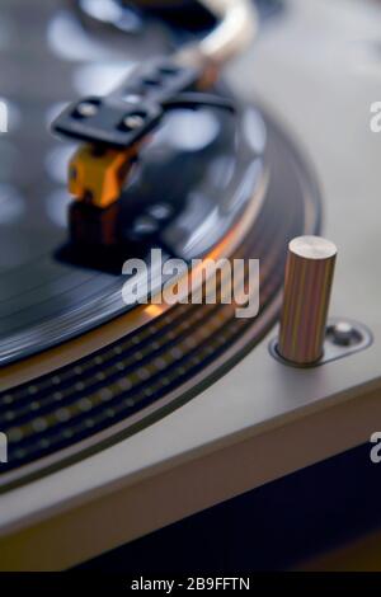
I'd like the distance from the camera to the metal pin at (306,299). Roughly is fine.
Roughly 34 centimetres.
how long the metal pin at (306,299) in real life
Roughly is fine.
Around 3 centimetres long.
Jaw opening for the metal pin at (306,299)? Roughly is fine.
Probably around 1 centimetre.
